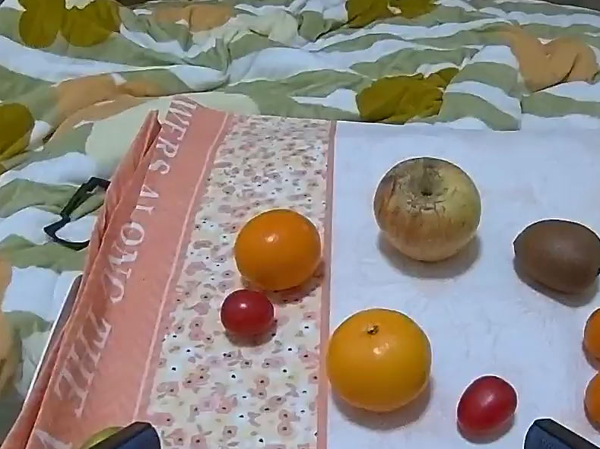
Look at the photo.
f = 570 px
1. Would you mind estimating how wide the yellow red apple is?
7.3 cm.
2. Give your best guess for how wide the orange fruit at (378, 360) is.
5.6 cm.
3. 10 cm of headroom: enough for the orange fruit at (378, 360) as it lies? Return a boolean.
True
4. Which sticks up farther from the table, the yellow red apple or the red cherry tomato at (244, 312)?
The yellow red apple.
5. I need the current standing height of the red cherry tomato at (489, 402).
2.3 cm.
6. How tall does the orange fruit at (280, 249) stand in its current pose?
4.2 cm.
